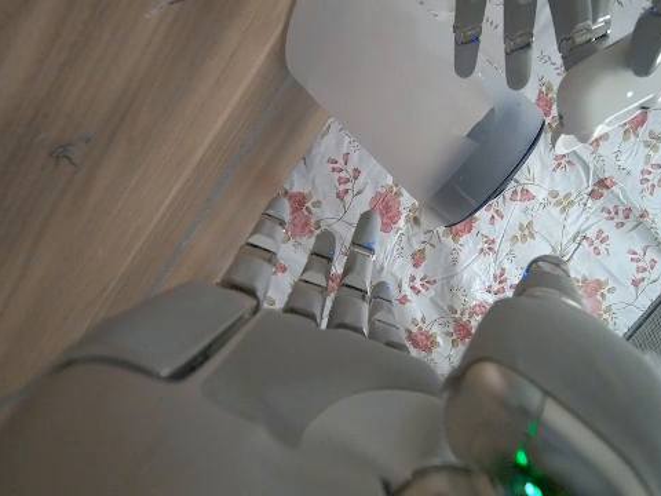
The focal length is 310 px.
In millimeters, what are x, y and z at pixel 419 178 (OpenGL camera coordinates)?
(101, 72, -333)

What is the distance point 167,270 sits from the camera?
0.47m

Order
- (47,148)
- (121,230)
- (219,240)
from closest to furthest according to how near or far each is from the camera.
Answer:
(47,148)
(121,230)
(219,240)

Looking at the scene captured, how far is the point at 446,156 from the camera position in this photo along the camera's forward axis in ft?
0.99

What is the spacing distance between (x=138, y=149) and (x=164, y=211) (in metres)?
0.10

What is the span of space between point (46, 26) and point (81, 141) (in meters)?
0.07

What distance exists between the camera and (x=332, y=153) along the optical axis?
687 millimetres

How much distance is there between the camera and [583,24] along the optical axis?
0.513 ft

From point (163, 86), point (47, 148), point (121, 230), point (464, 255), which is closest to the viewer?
point (47, 148)

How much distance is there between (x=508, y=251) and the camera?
2.199 ft

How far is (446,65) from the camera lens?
28.9 cm

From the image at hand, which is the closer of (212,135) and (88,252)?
(88,252)

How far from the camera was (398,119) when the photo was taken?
1.026 feet

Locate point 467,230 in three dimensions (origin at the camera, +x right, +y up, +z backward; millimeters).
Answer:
(322, 37, -674)

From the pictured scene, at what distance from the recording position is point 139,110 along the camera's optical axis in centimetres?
25.2

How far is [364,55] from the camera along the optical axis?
0.31m

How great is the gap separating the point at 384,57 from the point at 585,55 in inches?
7.19

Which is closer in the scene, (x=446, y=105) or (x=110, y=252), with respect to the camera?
(x=446, y=105)

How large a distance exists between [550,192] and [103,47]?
770mm

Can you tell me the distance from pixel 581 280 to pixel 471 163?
61.1cm

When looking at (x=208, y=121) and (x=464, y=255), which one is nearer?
(x=208, y=121)

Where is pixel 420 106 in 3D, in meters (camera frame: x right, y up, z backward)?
(0.091, 0.130, -0.298)

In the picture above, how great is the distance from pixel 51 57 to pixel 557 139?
0.913 ft
